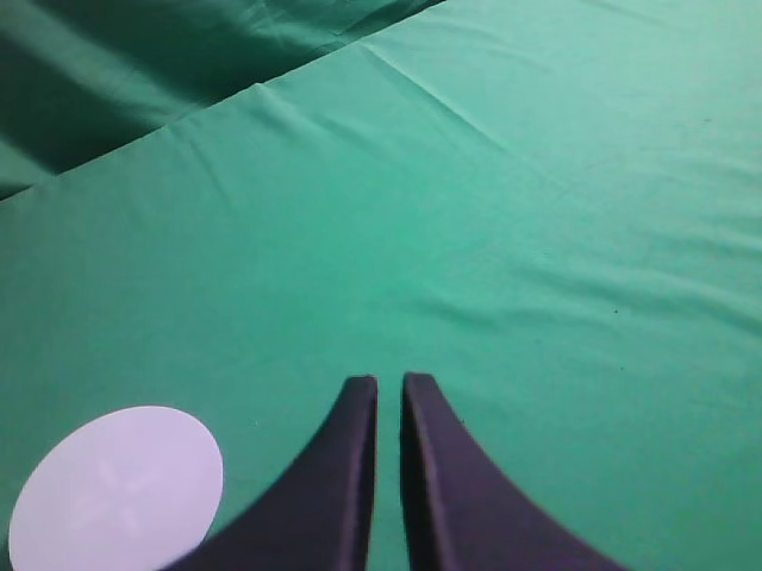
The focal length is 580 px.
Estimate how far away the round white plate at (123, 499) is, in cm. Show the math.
Physical size ≈ 12.0 cm
Edge pixels: (24, 488), (222, 488)
Apparent size = 222 - 24 = 198 px
Distance = focal length · physical size / apparent size = 580 · 12.0 / 198 = 35.2 cm
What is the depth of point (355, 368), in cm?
37.6
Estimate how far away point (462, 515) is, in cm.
7.1
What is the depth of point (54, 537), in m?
0.327
